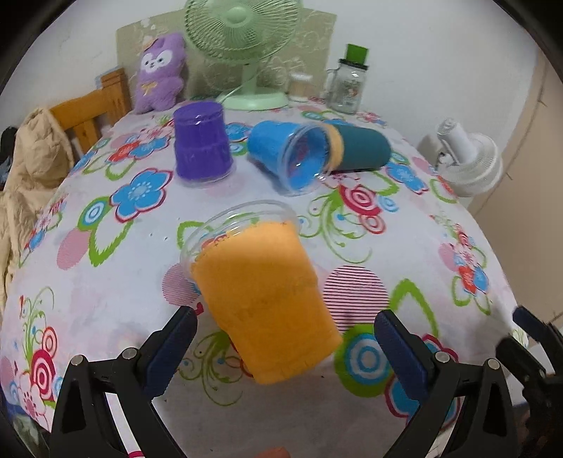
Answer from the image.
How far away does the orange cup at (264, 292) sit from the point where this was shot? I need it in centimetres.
9.9
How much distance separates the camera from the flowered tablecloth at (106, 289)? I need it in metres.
0.136
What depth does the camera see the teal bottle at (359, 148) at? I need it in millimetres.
234
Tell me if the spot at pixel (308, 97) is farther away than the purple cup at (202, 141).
Yes.
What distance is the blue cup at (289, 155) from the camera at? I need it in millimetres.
181
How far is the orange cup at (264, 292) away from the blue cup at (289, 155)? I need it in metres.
0.132
